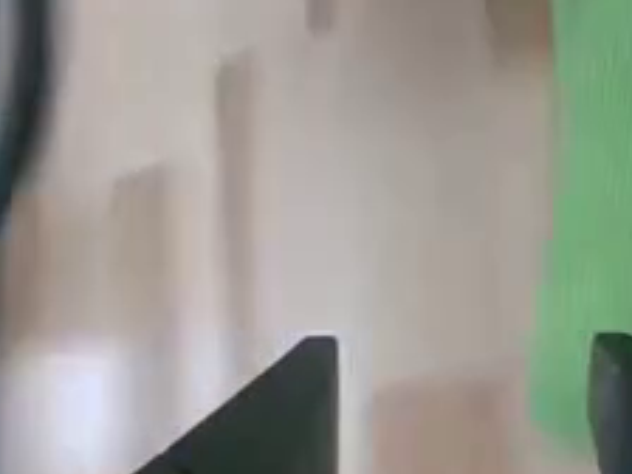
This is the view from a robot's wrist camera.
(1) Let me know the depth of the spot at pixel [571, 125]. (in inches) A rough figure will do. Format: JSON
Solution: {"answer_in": 8}
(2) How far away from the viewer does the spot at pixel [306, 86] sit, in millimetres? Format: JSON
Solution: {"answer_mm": 258}
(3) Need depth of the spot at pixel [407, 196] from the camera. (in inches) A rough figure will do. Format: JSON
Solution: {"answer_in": 9}
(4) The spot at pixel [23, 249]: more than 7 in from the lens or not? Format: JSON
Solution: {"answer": true}
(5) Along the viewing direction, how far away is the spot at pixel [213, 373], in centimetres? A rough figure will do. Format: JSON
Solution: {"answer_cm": 27}
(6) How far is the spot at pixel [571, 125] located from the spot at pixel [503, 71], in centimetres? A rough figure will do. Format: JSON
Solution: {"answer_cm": 3}
